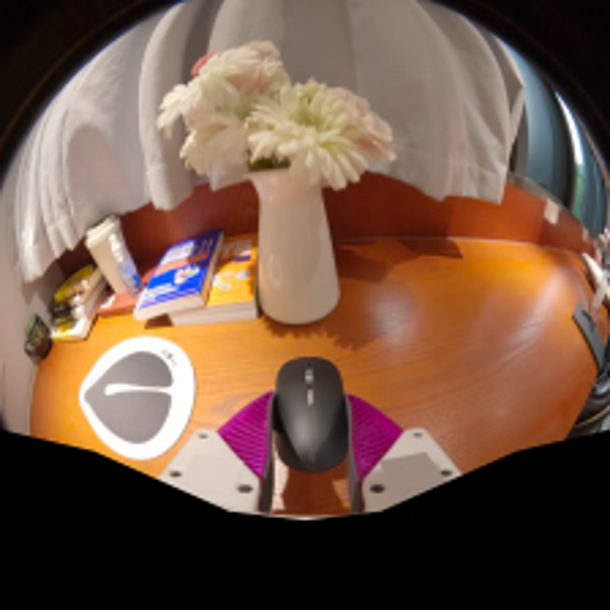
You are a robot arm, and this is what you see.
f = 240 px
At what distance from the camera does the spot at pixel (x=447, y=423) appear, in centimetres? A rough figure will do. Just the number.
24
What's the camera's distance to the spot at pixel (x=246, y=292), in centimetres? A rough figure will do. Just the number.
37
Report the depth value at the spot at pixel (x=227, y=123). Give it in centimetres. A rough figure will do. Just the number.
15
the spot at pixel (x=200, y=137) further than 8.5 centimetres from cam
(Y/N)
Y
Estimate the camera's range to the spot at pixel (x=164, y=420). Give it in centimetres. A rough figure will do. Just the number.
25
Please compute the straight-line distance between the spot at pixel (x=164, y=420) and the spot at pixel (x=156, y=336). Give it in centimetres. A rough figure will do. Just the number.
17
